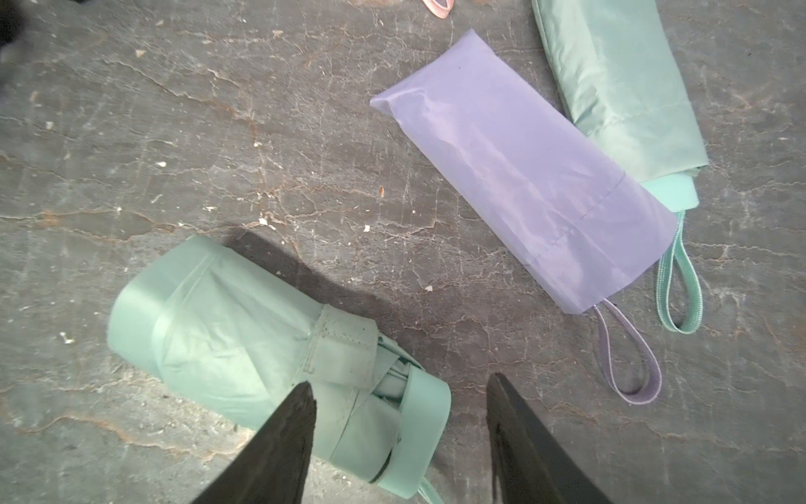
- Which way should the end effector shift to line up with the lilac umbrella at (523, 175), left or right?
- Should be right.
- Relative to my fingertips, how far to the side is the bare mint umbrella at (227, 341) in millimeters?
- I'd say 74 millimetres to the left.
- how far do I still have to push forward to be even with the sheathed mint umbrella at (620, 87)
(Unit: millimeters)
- I'd say 137 millimetres.
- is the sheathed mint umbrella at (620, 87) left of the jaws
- No.
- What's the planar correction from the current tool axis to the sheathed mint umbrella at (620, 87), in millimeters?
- Go 138 millimetres to the right and 92 millimetres up.
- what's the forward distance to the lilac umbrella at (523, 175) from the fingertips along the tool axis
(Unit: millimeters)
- Approx. 98 millimetres.
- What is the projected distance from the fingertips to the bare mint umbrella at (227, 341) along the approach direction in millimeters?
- Estimated 29 millimetres.
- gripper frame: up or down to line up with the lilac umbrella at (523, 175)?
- For pointing at the lilac umbrella at (523, 175), the required vertical shift in the gripper frame is up.
